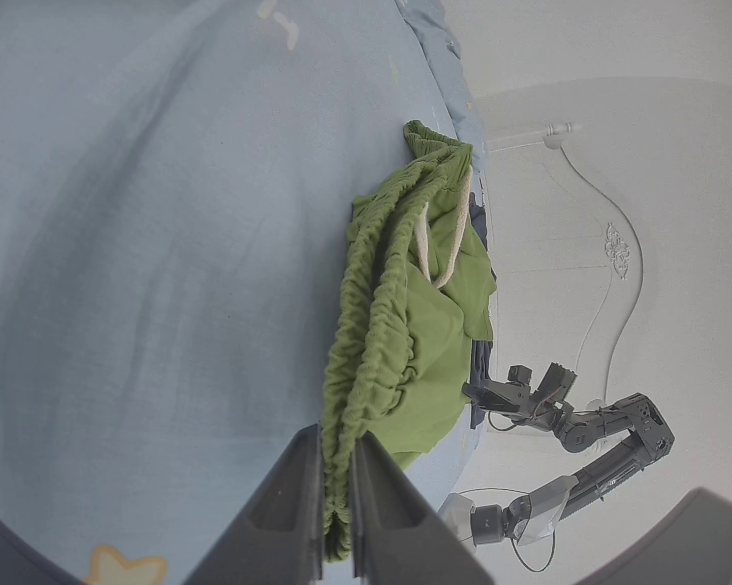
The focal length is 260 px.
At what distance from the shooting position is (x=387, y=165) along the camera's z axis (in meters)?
0.206

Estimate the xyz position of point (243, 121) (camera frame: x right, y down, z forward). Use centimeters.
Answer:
(-4.6, -6.7, 8.4)

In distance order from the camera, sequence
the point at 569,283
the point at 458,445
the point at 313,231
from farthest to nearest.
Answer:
1. the point at 569,283
2. the point at 458,445
3. the point at 313,231

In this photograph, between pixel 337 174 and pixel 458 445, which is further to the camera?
pixel 458 445

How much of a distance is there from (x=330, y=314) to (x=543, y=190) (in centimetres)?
129.6

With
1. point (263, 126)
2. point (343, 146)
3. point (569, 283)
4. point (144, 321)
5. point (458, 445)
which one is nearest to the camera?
point (144, 321)

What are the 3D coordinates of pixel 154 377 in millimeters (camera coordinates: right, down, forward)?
(-57, 24, 57)

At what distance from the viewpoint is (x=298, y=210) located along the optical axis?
11.2 cm

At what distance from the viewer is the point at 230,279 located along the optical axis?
0.268ft

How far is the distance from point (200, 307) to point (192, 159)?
4.8 centimetres

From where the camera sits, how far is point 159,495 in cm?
5.0

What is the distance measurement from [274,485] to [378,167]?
199 millimetres

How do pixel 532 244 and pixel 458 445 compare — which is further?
pixel 532 244

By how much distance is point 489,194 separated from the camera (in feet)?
3.811

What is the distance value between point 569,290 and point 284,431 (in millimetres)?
1110

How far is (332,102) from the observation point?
13.9 cm

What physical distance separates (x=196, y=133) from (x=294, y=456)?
0.105 meters

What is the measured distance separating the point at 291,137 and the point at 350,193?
52 millimetres

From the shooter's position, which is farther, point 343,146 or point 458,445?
point 458,445

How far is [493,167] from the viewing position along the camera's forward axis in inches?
46.99

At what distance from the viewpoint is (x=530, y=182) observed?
1066 mm

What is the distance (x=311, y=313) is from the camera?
0.118m

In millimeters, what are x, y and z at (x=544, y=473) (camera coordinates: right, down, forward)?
(640, 620, 717)
